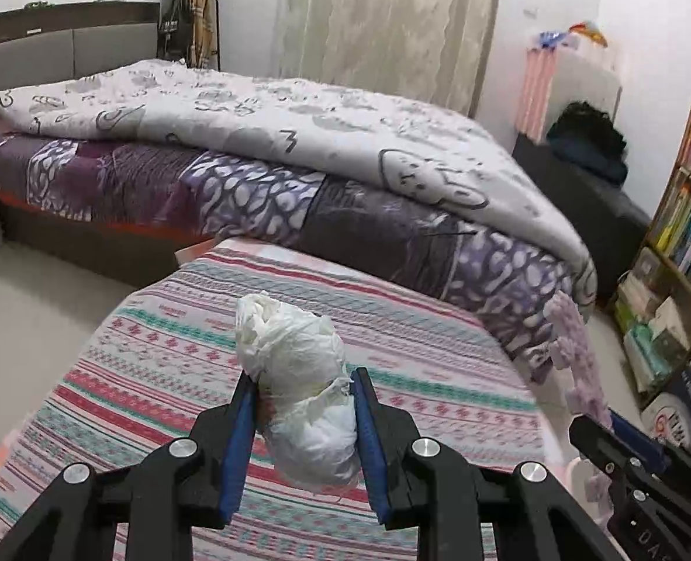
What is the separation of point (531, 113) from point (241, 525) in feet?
7.918

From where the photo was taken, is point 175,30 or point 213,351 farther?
point 175,30

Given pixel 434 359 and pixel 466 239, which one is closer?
pixel 434 359

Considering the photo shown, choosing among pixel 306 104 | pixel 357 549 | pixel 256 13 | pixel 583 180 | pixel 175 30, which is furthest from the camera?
pixel 256 13

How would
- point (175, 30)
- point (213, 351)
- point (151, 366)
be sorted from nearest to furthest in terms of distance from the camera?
point (151, 366), point (213, 351), point (175, 30)

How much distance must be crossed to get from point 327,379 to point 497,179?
73.7 centimetres

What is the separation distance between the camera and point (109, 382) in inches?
13.42

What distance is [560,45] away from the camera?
4.711 ft

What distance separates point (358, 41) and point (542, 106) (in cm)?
130.4

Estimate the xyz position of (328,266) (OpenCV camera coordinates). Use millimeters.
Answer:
(-28, -23, 601)

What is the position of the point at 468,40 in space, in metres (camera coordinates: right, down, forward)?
(0.877, -1.615, 1.937)

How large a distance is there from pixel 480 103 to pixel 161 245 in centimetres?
233.3

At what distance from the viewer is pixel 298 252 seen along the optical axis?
61.7cm

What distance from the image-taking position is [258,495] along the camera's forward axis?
290mm

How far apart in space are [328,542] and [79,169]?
2.946 ft

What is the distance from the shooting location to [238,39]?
2.199m

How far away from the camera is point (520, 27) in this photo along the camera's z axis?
180.5cm

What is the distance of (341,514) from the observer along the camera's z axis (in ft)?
0.952

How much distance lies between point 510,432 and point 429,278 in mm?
297

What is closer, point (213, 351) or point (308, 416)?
point (308, 416)

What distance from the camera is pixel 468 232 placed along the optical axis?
24.20 inches

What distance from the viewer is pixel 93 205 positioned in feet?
2.206

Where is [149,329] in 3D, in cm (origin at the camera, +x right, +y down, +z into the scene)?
(-25.4, 6.4, 41.7)
